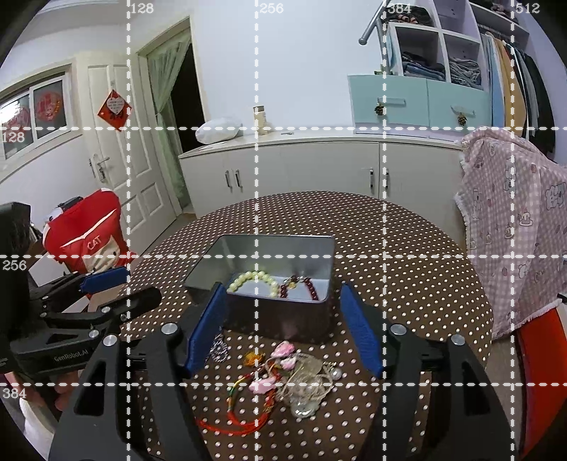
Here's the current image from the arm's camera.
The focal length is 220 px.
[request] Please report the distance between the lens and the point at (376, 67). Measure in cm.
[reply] About 92.8 cm.
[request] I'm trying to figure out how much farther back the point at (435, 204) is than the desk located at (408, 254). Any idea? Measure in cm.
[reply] My estimate is 55.6 cm.
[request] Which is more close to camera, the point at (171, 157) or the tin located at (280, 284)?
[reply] The tin located at (280, 284) is the nearer one.
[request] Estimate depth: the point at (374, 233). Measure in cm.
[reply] Maybe 33.7 cm.
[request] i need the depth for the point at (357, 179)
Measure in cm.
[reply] I'd say 92.6 cm.
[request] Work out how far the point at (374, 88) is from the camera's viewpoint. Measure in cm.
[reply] The camera is 75.3 cm from the point at (374, 88).
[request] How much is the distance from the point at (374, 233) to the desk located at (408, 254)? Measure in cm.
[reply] Approximately 7.4 cm.
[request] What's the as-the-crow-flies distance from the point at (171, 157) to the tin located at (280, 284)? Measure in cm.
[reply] They're about 233.7 cm apart.
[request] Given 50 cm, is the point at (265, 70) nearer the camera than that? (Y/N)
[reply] N.
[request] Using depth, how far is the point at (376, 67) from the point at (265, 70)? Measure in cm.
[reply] approx 71.3 cm
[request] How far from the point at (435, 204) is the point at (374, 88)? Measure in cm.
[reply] That's roughly 59.6 cm.
